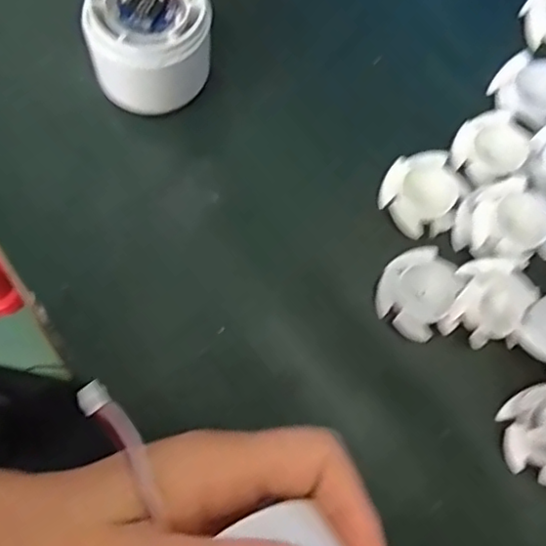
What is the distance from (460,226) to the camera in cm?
30.8

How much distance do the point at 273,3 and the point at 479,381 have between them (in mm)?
224

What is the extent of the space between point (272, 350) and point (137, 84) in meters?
0.149

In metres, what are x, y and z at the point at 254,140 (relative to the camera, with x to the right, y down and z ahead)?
(-0.010, -0.068, 0.308)

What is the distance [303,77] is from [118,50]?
101 mm

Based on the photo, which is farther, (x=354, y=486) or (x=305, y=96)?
(x=305, y=96)

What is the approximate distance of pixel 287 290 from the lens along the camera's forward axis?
316mm

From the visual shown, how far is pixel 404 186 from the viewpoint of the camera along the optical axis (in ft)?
1.007

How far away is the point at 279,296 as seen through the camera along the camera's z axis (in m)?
0.317

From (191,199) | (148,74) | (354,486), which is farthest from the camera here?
(191,199)

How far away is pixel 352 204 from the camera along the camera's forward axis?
0.313 meters

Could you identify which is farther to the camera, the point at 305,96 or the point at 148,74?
the point at 305,96

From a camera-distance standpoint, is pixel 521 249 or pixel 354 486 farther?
pixel 521 249

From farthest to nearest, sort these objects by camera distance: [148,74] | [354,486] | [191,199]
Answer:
[191,199] → [148,74] → [354,486]

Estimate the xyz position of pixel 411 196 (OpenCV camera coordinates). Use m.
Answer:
(0.069, -0.038, 0.307)

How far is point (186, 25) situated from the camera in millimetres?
272

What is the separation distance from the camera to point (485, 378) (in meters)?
0.299

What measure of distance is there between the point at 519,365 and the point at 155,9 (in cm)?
23.7

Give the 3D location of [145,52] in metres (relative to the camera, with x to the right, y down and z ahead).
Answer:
(-0.058, -0.100, 0.267)

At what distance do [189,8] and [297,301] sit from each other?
0.151 metres

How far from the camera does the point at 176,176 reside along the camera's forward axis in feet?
1.009

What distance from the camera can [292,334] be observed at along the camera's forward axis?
0.319 m

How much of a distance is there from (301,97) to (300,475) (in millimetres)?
198
